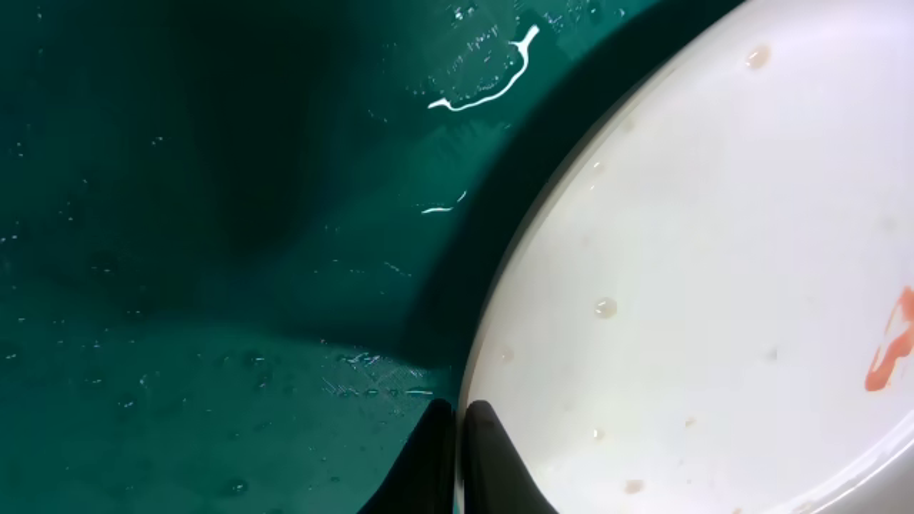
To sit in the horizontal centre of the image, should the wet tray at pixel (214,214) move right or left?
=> right
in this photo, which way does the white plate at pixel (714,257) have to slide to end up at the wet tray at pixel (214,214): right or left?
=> left
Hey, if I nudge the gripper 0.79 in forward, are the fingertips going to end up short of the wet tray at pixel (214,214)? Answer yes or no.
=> No
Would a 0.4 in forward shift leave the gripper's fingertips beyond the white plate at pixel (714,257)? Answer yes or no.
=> No
